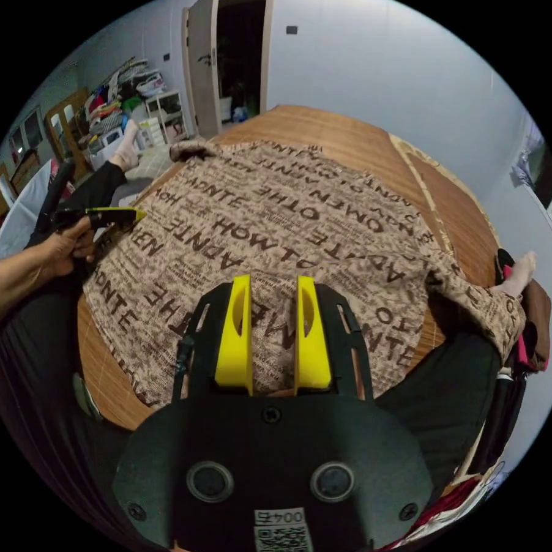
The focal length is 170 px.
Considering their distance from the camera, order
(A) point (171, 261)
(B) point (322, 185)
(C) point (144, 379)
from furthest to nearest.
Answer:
(B) point (322, 185)
(A) point (171, 261)
(C) point (144, 379)

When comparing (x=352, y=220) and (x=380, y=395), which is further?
(x=352, y=220)

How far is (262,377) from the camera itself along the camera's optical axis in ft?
0.59

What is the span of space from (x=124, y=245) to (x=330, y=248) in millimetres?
387

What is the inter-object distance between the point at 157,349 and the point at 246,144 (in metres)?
0.55

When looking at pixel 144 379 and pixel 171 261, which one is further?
pixel 171 261

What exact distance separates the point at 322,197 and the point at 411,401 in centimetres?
39.5

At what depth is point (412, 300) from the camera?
0.23m

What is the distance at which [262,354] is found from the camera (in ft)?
0.63

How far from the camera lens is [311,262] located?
257 mm

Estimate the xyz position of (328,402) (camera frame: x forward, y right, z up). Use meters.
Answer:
(0.046, 0.017, -0.041)

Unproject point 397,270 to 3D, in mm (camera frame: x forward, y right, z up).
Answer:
(244, 200, 11)

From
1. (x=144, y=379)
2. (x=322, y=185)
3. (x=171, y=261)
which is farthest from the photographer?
(x=322, y=185)

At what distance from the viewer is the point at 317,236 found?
28.1 cm

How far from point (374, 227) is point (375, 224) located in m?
0.01

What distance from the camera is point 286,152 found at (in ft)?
1.41

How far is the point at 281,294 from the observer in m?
0.23

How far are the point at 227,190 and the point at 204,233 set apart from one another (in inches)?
4.77

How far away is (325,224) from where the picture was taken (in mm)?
298

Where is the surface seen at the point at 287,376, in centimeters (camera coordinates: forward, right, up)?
(18.1, 1.3, -11.7)

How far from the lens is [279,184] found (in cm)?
34.7

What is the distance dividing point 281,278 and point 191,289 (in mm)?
129

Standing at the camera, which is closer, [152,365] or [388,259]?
[152,365]
